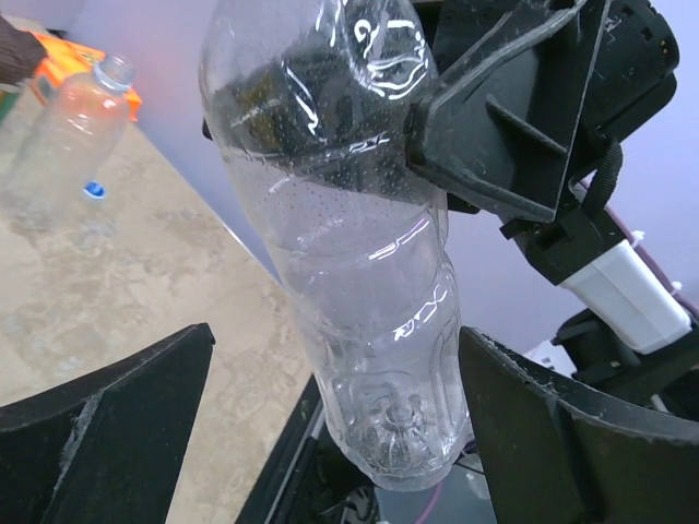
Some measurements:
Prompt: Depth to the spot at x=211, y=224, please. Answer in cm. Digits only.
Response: 70.1

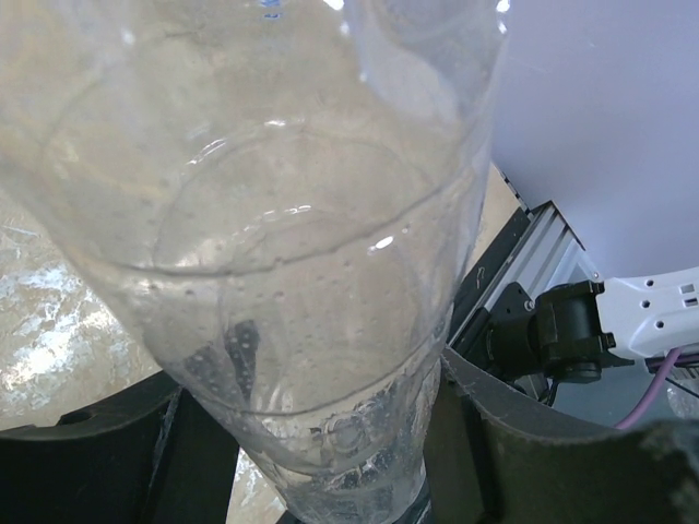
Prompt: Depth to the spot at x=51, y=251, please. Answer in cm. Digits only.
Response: 29.4

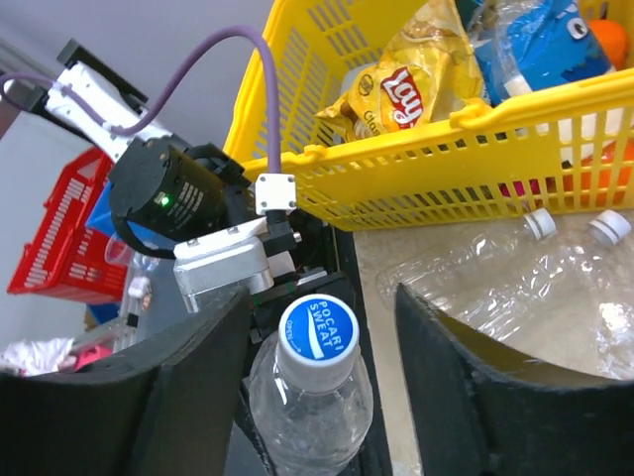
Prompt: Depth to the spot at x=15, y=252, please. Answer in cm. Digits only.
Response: 191.4

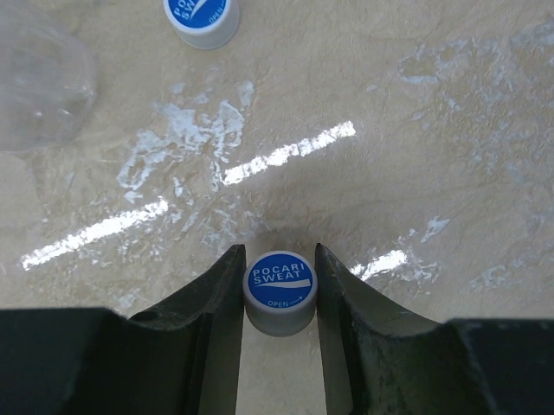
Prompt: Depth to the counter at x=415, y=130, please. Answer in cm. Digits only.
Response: 15.5

